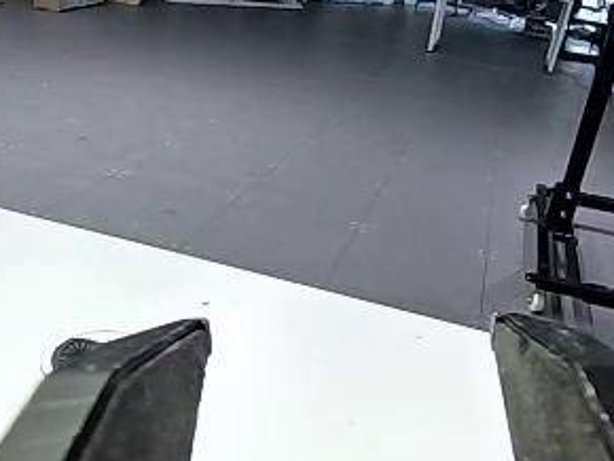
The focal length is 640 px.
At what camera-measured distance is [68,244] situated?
0.438 m

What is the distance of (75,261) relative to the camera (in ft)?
1.374

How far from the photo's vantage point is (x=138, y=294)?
39.3 cm

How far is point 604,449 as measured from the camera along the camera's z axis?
62 millimetres

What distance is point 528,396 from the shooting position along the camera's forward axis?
83mm

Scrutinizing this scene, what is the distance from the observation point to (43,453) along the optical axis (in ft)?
0.199
